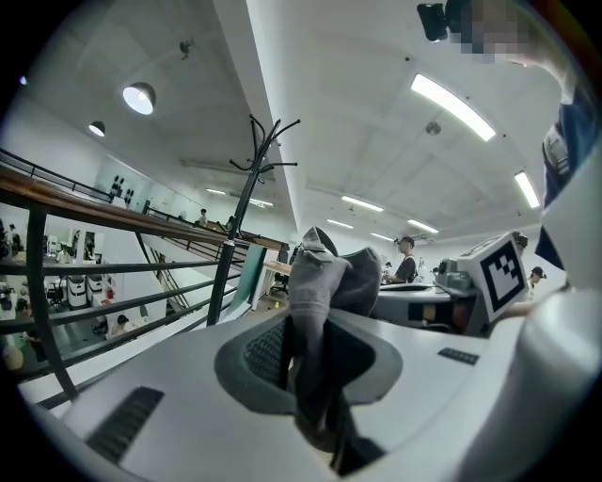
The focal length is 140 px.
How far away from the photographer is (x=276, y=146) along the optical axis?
1.502m

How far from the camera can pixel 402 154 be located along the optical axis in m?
2.405

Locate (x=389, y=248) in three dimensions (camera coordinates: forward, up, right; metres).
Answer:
(5.893, -0.351, 3.962)

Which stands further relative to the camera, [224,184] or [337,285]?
[224,184]

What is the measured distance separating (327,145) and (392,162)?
1.556 m

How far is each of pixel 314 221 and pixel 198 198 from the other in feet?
17.306

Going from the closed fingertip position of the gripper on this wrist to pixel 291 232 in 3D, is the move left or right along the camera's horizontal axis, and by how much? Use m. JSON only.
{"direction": "left", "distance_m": 0.506}

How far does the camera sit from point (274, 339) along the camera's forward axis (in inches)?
3.07

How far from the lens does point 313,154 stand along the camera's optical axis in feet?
10.895

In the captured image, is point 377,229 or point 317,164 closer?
point 317,164

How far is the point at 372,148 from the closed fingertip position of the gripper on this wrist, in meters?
3.531

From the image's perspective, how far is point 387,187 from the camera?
12.015ft

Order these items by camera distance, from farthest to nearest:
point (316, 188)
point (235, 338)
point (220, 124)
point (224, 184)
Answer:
point (224, 184) > point (316, 188) > point (220, 124) > point (235, 338)

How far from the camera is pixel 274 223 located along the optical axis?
19.224 feet

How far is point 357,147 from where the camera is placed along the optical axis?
8.809 feet

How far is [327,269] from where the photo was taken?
0.107 meters

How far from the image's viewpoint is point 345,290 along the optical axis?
0.118 metres

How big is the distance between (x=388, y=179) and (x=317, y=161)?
1.991m

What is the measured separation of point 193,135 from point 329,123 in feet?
12.845

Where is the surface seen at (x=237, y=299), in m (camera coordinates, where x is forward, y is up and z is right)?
(1.492, -0.692, -0.761)

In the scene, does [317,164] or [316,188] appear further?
[316,188]

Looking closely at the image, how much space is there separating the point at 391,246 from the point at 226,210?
7.513 meters

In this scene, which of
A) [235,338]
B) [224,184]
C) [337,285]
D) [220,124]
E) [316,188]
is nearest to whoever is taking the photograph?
[235,338]

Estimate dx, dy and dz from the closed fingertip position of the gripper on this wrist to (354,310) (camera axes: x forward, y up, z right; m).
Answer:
(0.006, -0.010, 0.038)

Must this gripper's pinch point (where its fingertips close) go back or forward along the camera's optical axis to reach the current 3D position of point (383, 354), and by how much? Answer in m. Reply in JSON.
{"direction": "back", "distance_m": 0.062}

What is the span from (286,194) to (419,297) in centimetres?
304.1

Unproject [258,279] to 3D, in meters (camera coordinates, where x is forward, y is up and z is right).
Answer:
(2.030, -0.581, -0.672)
